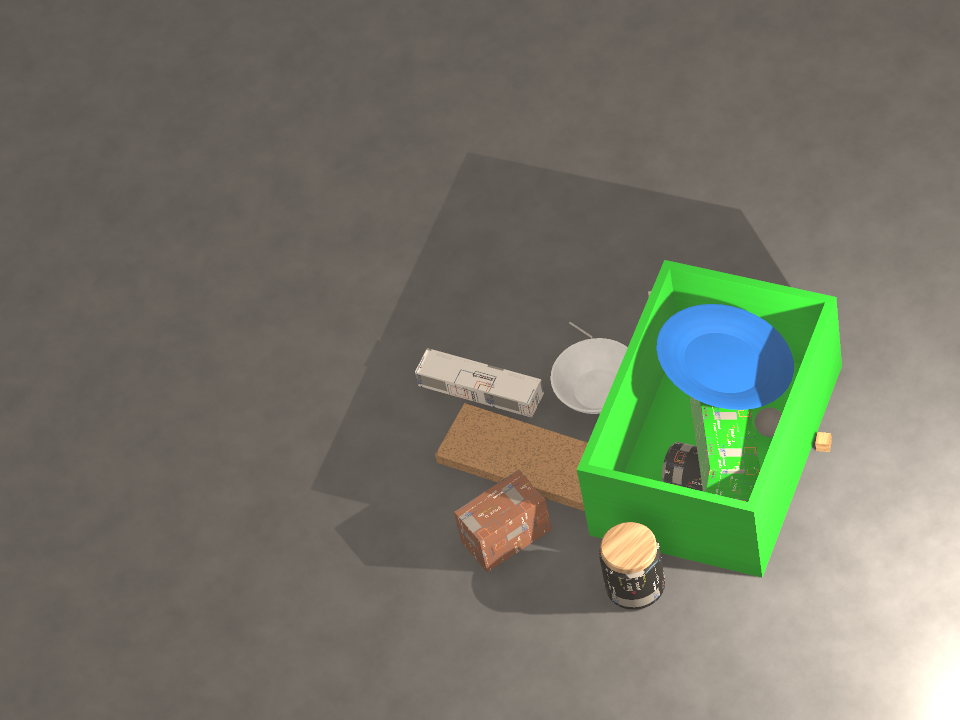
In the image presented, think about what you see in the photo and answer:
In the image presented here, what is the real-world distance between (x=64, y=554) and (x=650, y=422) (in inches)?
34.60

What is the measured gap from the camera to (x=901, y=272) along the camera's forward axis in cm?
519.9

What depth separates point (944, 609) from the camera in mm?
4850

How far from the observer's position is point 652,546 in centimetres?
484.5

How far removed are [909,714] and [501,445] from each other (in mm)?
737

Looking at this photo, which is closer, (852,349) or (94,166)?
(852,349)

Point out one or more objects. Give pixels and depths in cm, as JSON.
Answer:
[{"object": "ball", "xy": [767, 421], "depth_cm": 502.2}, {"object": "box", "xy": [512, 451], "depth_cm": 507.5}]

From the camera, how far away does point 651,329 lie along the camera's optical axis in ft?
16.482

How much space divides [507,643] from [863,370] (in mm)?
677

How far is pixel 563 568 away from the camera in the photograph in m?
4.972

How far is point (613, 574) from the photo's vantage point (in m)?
4.849

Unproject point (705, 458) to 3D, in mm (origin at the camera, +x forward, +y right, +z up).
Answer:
(4891, 316, -138)

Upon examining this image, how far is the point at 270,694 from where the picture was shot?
4.914 metres

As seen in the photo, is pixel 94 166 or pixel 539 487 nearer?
pixel 539 487

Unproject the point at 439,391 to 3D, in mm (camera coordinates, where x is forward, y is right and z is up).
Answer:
(5181, -60, -47)

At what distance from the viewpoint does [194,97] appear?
219.96 inches

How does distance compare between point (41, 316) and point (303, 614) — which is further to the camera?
point (41, 316)

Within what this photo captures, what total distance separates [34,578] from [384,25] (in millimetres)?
1129
